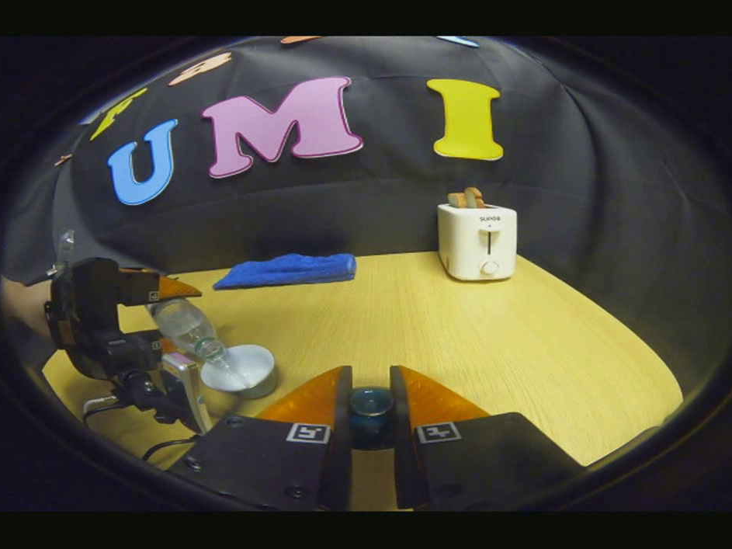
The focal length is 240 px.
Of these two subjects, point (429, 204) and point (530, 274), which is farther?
point (429, 204)

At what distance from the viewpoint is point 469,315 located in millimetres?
301

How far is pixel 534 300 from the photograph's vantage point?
0.31 metres

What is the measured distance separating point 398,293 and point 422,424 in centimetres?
31.7

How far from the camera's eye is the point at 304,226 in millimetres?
538

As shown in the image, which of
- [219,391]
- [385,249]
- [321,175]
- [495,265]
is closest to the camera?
[219,391]

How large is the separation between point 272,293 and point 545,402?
47.8 centimetres

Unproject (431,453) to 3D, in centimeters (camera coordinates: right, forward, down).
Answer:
(2.0, 4.8, 6.1)

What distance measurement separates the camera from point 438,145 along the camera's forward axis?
16.55 inches

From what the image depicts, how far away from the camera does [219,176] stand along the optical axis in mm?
435

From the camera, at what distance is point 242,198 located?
0.48 metres

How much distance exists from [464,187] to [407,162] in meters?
0.15

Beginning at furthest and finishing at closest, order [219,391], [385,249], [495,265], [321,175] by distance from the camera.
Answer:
[385,249] > [321,175] > [495,265] > [219,391]

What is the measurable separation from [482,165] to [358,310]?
0.47m

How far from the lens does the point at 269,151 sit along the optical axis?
406 millimetres

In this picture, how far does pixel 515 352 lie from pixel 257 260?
0.62 metres

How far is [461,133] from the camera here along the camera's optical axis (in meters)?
0.40

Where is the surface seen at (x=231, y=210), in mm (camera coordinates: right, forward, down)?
(-339, 499, -193)

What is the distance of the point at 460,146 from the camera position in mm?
417

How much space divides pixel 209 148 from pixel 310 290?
0.51 metres

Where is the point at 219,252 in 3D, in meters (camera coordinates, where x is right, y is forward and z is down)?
(-0.426, 0.579, -0.081)

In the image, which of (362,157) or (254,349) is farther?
(362,157)

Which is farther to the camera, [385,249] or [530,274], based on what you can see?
[385,249]
